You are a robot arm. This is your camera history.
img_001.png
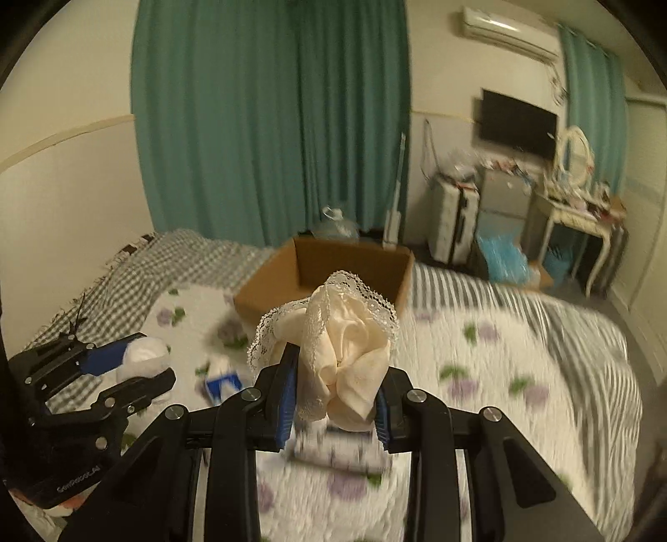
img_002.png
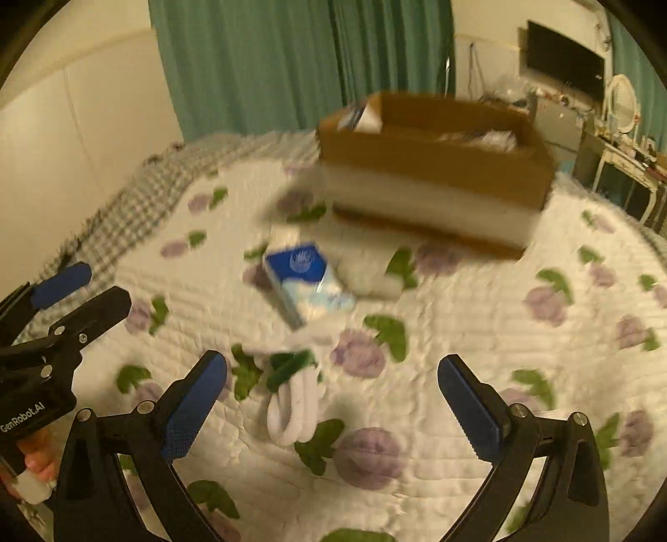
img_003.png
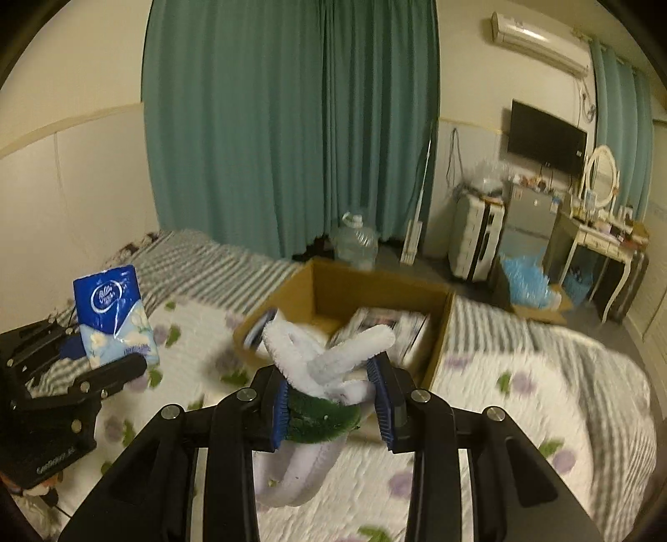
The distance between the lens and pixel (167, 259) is 0.576 m.
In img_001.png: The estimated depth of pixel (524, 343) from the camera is 0.340 m.
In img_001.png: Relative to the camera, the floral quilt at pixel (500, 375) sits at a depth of 0.306 m.
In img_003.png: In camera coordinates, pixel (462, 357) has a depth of 0.352 m.
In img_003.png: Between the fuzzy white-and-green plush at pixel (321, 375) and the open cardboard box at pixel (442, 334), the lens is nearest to the fuzzy white-and-green plush.
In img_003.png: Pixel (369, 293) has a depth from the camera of 0.377 m.
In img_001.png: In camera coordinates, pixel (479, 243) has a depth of 1.501 m.
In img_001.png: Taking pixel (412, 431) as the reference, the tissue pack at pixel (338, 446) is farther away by 0.173 m.
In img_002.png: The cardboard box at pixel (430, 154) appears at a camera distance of 0.174 m.
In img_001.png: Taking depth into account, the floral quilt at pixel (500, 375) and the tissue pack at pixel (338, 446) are 0.258 m apart.
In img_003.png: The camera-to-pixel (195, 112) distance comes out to 0.792 m.
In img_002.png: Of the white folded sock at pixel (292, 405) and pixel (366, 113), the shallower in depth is the white folded sock at pixel (292, 405).
